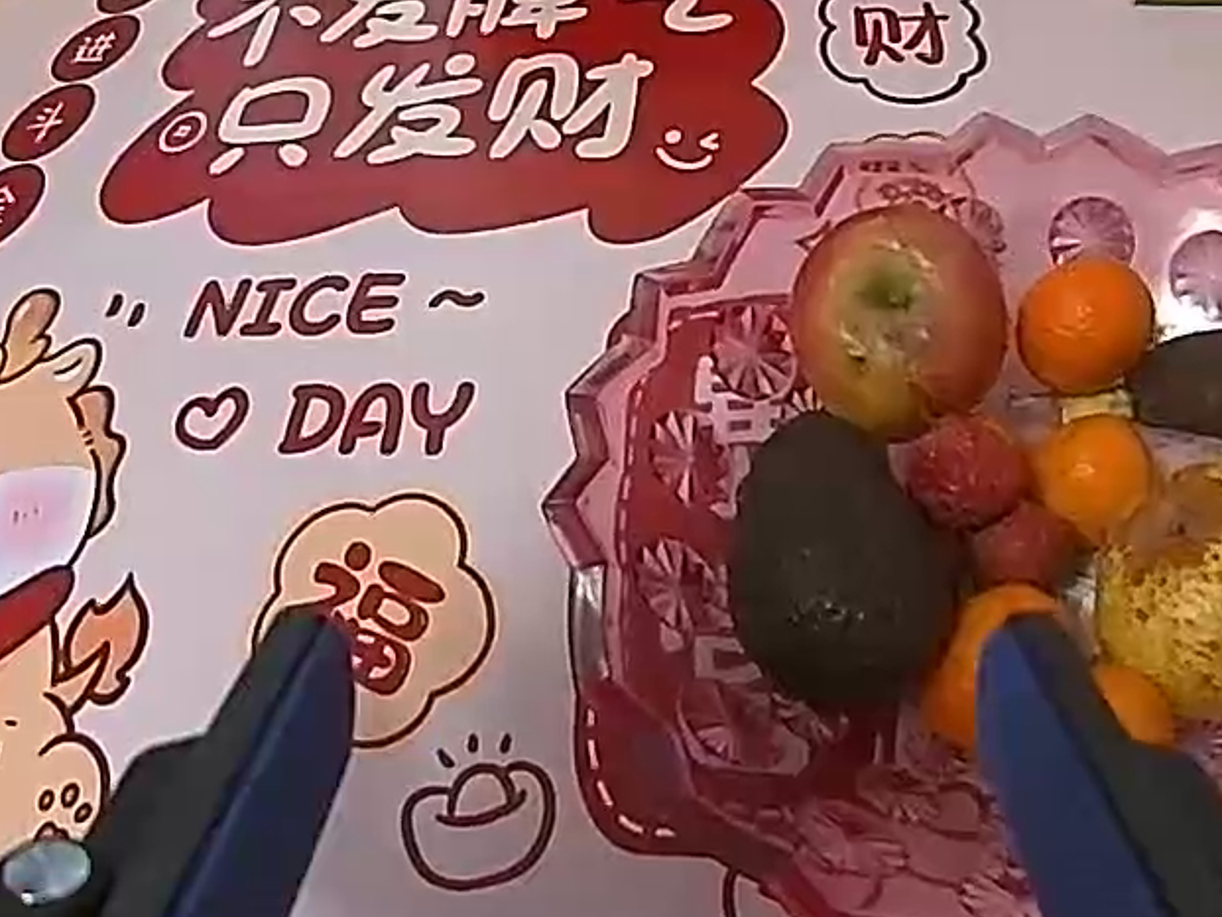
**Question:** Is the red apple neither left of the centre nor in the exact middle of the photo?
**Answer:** yes

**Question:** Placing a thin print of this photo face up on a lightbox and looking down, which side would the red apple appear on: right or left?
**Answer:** right

